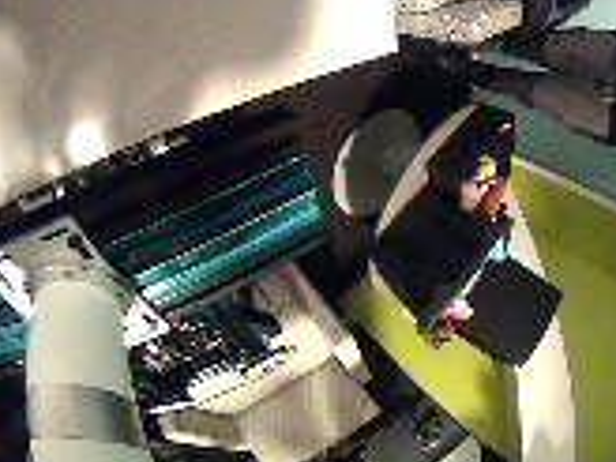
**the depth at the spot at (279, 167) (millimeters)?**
288 mm.

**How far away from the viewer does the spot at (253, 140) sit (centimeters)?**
25.3 cm.

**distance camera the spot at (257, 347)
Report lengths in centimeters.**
55.7 cm.

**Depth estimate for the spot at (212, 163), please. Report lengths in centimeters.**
25.1 cm.

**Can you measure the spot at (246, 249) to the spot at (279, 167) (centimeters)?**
10.7 cm.

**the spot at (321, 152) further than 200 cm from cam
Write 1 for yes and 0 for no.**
0

